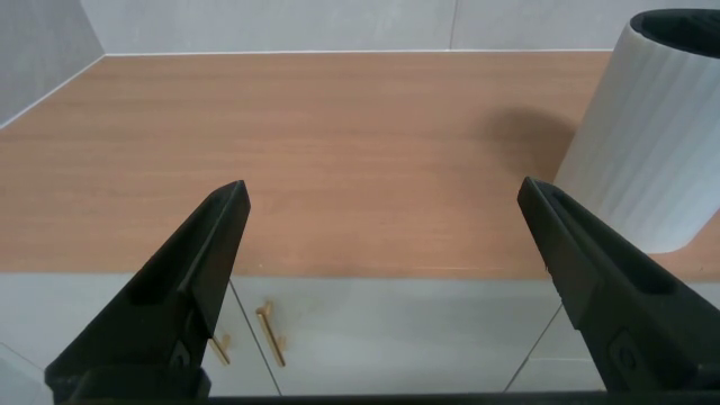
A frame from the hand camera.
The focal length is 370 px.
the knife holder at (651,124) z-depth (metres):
0.300
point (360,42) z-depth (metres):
0.793
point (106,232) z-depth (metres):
0.415
